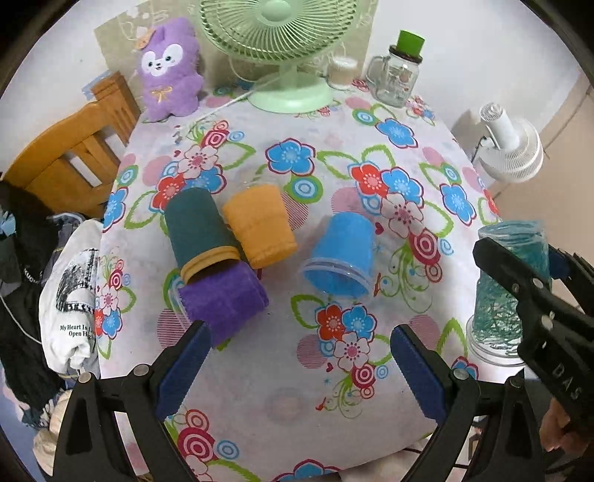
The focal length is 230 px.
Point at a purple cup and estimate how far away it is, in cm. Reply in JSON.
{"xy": [223, 300], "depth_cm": 18.7}
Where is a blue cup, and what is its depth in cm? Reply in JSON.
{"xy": [343, 256], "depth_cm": 19.6}
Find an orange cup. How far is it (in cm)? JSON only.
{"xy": [260, 226], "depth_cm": 21.6}
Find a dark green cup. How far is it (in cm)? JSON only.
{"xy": [199, 234], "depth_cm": 21.1}
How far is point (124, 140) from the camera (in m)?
0.392
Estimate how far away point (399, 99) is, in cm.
37.0
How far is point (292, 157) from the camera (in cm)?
32.0
